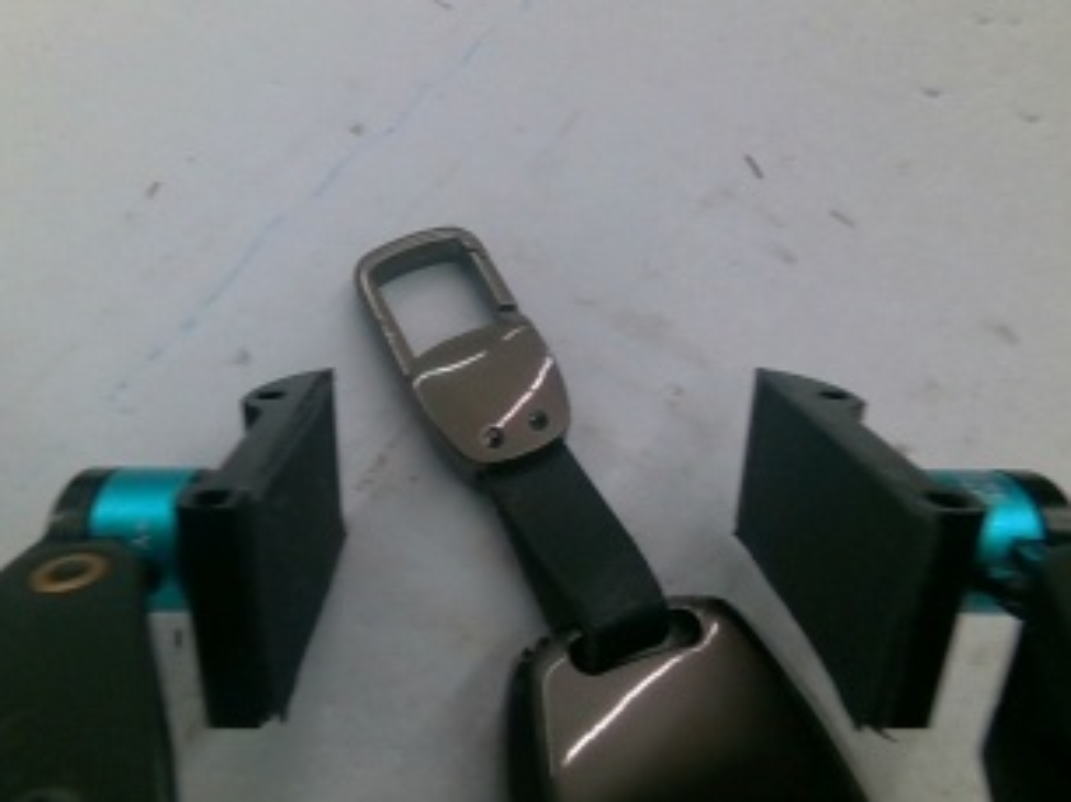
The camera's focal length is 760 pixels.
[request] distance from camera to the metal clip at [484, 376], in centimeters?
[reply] About 10.7 centimeters.
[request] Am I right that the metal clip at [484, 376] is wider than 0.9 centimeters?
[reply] Yep.
